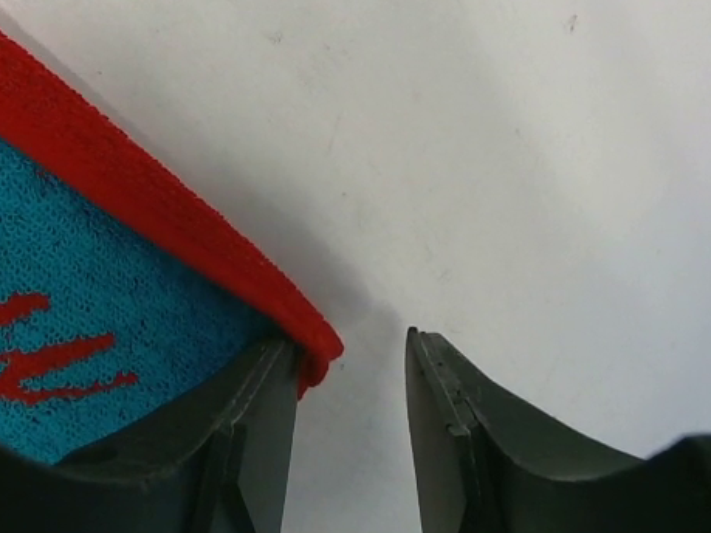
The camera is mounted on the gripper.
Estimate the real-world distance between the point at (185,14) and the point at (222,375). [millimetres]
I'd say 73 mm.
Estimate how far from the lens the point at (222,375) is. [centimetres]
The camera is 10.6 cm from the point at (222,375).
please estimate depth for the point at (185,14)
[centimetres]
The point at (185,14) sits about 12.2 cm away.
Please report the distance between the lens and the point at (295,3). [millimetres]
It's about 132 mm away.
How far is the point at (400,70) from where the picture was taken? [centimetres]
14.8 cm from the camera.
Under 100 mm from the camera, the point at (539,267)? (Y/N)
N
